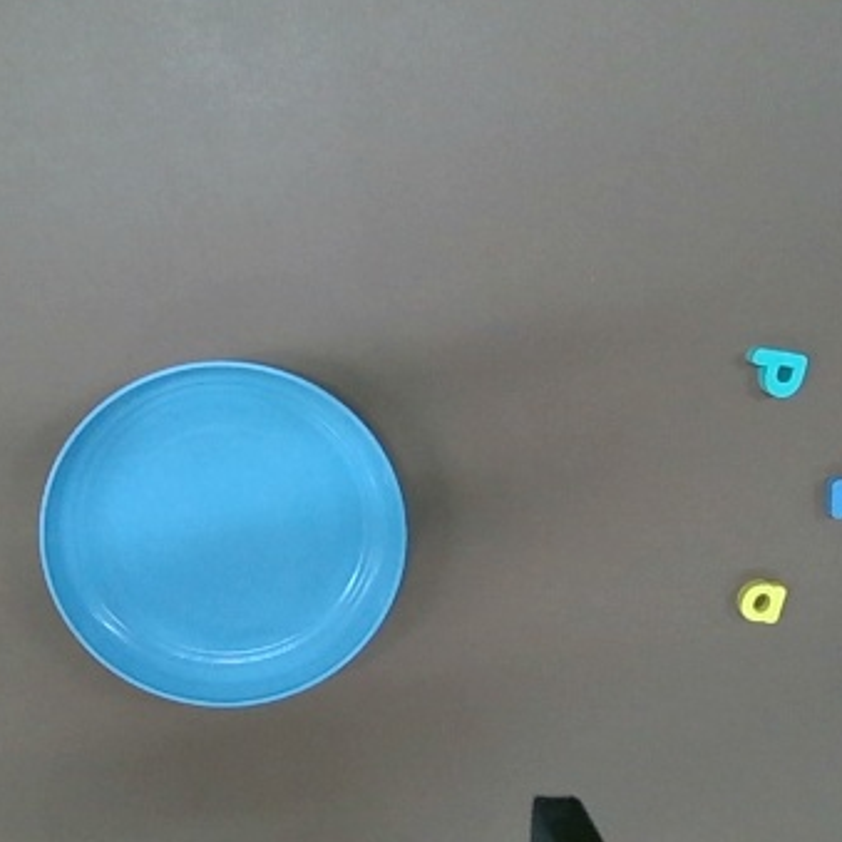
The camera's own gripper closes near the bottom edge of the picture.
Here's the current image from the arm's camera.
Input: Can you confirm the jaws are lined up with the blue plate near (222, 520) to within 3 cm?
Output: nope
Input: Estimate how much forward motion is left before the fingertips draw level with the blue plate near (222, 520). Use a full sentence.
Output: The forward offset of the blue plate near (222, 520) from the gripper's fingertips along the tool axis is 37.4 cm.
